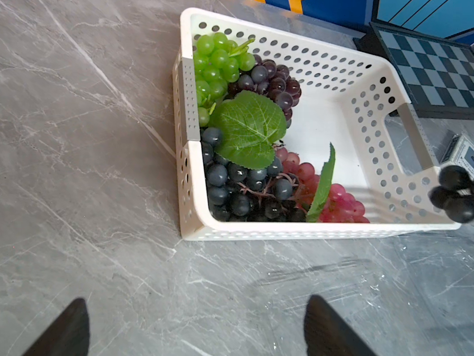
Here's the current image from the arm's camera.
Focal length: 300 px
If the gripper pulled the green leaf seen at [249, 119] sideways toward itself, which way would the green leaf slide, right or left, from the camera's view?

left

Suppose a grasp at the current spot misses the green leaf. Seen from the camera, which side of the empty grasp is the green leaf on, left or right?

right

